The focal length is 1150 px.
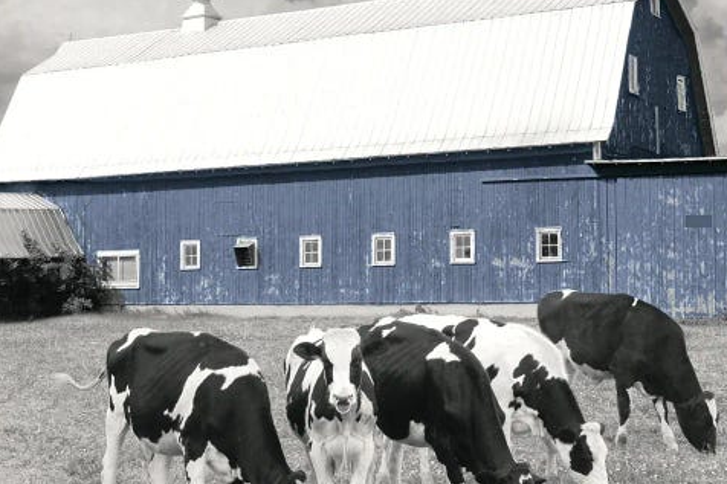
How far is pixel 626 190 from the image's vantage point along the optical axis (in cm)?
2874

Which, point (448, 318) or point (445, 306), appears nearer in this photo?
point (448, 318)

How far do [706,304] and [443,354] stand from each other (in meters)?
19.9

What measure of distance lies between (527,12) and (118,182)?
14044mm

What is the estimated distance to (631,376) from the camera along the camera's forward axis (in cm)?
1302

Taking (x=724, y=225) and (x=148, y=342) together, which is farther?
(x=724, y=225)

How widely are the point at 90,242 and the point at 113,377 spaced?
28.5 m

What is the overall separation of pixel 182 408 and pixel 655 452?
5.91m

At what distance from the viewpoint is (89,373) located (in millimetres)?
19752

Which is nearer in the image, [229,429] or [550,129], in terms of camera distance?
[229,429]

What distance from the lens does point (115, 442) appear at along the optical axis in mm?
9507

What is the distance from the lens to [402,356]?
372 inches

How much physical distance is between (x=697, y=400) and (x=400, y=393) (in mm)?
4774

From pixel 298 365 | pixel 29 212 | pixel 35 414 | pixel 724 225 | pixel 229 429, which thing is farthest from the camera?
pixel 29 212

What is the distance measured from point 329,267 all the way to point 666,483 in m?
22.6

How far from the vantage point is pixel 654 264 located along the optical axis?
2820 cm

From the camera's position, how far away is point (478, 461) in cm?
867

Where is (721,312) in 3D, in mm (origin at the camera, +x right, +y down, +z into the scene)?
(8522, 1673, 27423)

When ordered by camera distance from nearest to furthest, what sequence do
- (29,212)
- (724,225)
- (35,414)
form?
(35,414) < (724,225) < (29,212)

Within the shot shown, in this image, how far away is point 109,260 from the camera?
36879 mm

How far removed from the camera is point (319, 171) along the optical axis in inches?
1311

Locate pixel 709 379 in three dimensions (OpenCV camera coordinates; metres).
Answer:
(5.30, 2.11, 17.65)

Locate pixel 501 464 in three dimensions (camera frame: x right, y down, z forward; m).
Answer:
(1.03, 1.66, 8.54)
